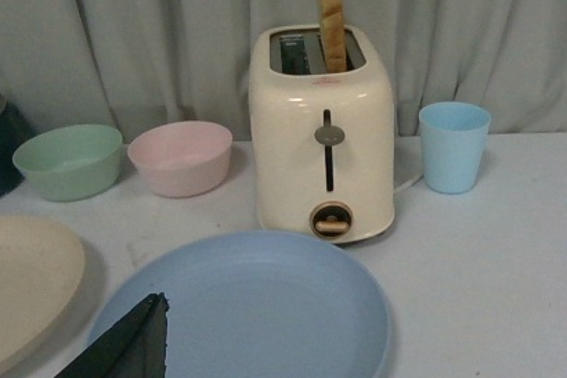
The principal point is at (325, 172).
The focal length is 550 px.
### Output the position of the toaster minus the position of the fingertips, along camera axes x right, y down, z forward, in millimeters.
(-10, -60, 355)

